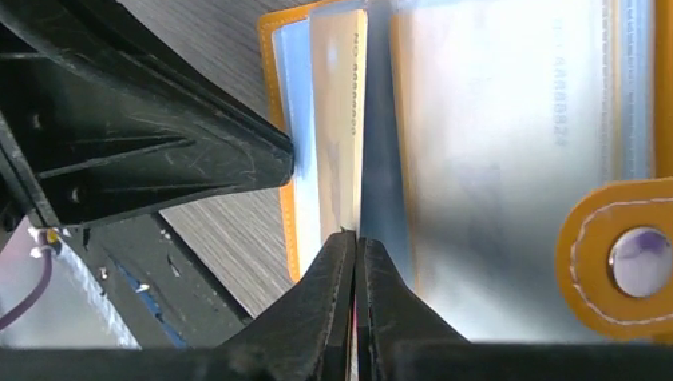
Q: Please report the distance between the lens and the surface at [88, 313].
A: 45.0 centimetres
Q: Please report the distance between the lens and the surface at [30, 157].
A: 17.9 centimetres
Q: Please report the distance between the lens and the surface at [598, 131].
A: 10.5 centimetres
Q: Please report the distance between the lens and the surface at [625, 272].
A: 8.8 centimetres
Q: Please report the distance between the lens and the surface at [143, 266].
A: 35.8 centimetres
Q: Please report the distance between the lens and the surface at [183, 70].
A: 19.2 centimetres
